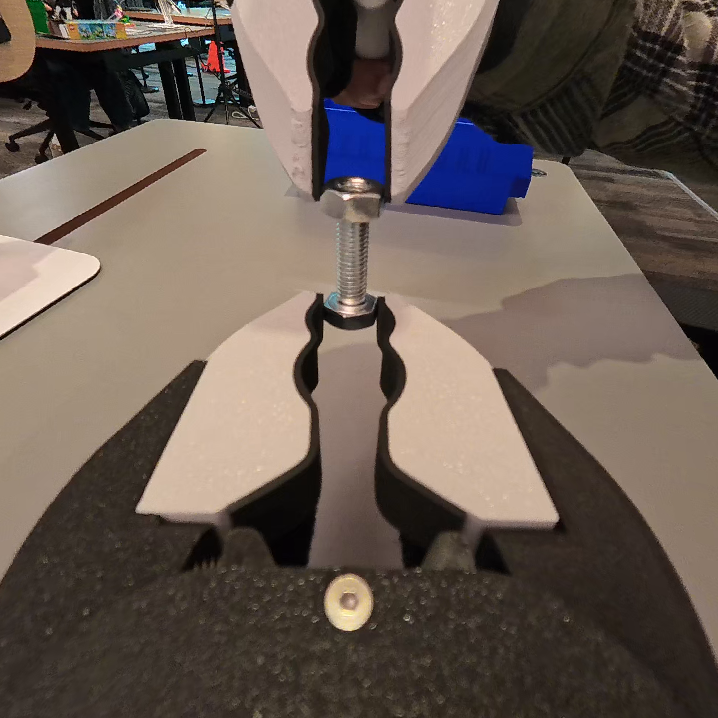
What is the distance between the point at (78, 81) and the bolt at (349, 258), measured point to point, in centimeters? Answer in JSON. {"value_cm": 305.0}
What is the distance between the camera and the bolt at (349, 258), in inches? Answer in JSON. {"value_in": 4.6}
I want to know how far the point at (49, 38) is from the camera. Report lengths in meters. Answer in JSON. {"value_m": 1.663}
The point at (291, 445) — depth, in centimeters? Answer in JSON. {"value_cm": 7.6}
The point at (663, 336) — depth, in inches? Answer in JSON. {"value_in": 12.9}
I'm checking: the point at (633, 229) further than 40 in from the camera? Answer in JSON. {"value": true}
